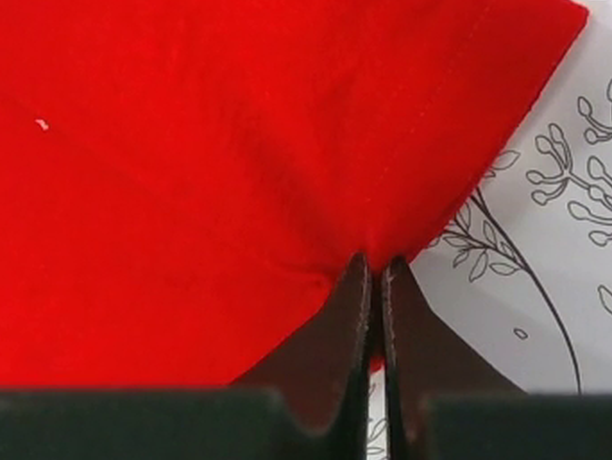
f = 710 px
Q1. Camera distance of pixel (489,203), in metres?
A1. Approximately 0.142m.

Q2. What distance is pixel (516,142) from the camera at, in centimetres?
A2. Approximately 13.6cm.

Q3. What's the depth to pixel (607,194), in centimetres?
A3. Approximately 13.2cm.

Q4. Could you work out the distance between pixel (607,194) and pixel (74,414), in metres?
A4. Approximately 0.120m.

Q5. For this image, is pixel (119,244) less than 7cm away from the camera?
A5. No.

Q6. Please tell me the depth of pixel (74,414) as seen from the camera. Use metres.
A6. Approximately 0.035m.

